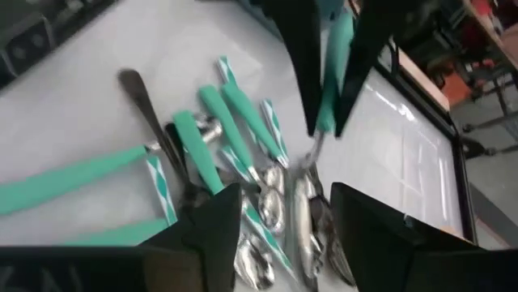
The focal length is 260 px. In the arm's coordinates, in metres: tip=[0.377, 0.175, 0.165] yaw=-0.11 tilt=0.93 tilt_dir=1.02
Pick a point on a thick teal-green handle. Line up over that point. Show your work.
Thick teal-green handle: at (24, 194)
Going straight down, the gripper lands at: (181, 236)
Error right in the picture ≈ -0.118 m
Error up in the picture ≈ 0.018 m
Picture right, in the arm's axes = (cos(yaw), sin(yaw)) = (cos(-0.11), sin(-0.11)) = (0.994, -0.110)
Picture up, in the arm's axes = (-sin(yaw), cos(yaw)) = (0.110, 0.994)
Move = error right × picture right + error up × picture up = -0.118 × (0.994, -0.110) + 0.018 × (0.110, 0.994) = (-0.115, 0.031) m
Target = tip + move = (0.377, 0.175) + (-0.115, 0.031) = (0.262, 0.206) m
Distance to move = √((-0.115)² + 0.031²) = 0.119 m
Lined up to begin with (within 0.02 m)? 0.119 ≥ 0.02, so no
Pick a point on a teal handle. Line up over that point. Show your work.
Teal handle: at (211, 97)
Going straight down, the gripper lands at: (181, 236)
Error right in the picture ≈ 0.011 m
Error up in the picture ≈ 0.150 m
Picture right, in the arm's axes = (cos(yaw), sin(yaw)) = (cos(-0.11), sin(-0.11)) = (0.994, -0.110)
Picture up, in the arm's axes = (-sin(yaw), cos(yaw)) = (0.110, 0.994)
Move = error right × picture right + error up × picture up = 0.011 × (0.994, -0.110) + 0.150 × (0.110, 0.994) = (0.027, 0.148) m
Target = tip + move = (0.377, 0.175) + (0.027, 0.148) = (0.404, 0.323) m
Distance to move = √(0.027² + 0.148²) = 0.150 m
Lined up to begin with (within 0.02 m)? 0.150 ≥ 0.02, so no
